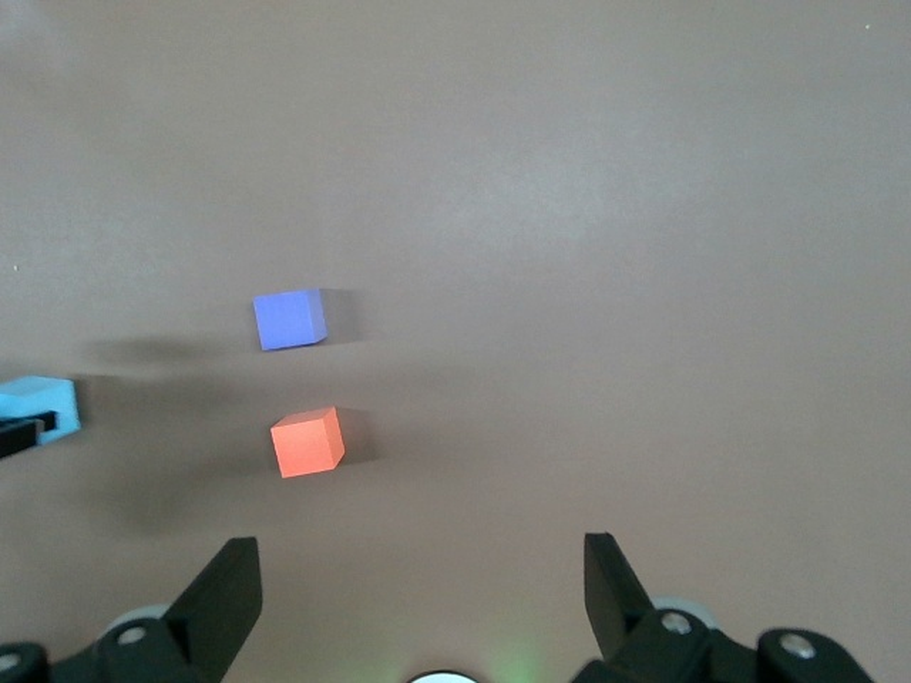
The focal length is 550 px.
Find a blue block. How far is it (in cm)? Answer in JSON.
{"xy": [289, 316], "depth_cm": 60.3}
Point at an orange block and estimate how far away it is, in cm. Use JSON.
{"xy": [308, 441], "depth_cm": 62.4}
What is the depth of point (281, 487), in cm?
70.1
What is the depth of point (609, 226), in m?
0.65
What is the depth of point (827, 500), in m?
0.70
